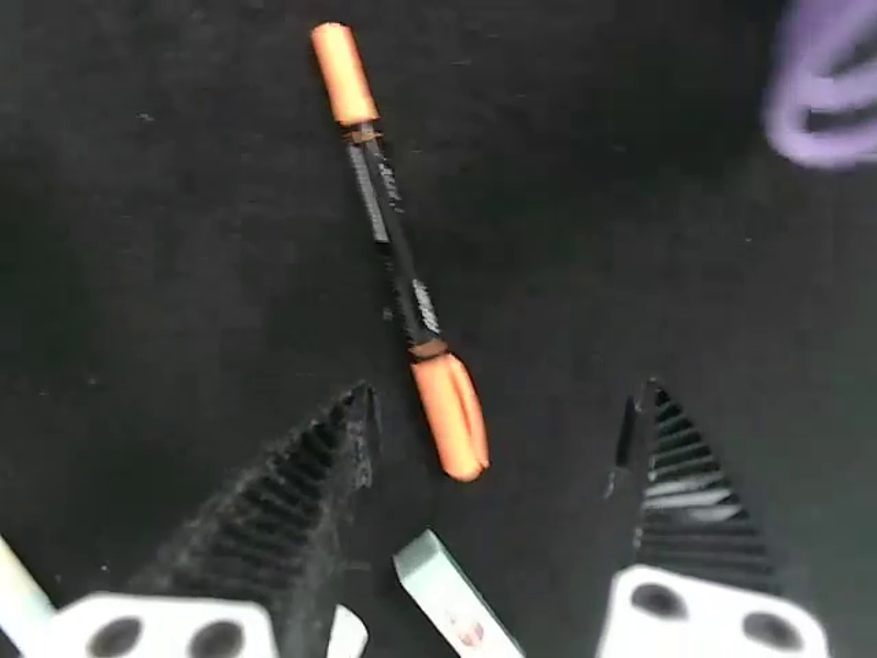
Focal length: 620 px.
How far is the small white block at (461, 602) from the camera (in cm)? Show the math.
Real size: about 1.8 cm
Edges: (434, 624), (477, 591)
Size in pixels = sqrt((477 - 434)^2 + (624 - 591)^2) = 54 px
Depth = focal length * real size / size in pixels = 620 * 1.8 / 54 = 20.7 cm
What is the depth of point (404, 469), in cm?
21.3
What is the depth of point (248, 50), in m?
0.178
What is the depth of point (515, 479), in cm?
22.8
